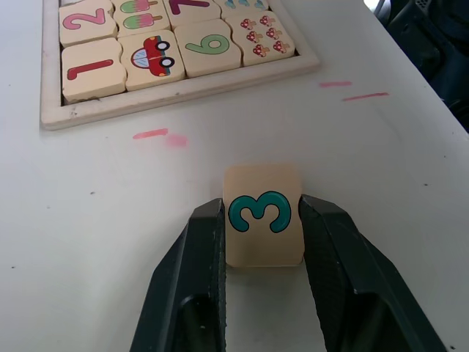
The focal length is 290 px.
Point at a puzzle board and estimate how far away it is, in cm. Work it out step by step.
Position in the image: (105, 45)
Edges: (42, 64), (318, 64)
Size in pixels = 318 − 42 = 276 px
Physical size ≈ 13.4 cm
Depth = focal length × physical size ÷ size in pixels = 290 × 13.4 ÷ 276 = 14.1 cm
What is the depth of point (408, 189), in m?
0.112
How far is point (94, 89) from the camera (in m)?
0.125
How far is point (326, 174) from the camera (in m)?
0.114
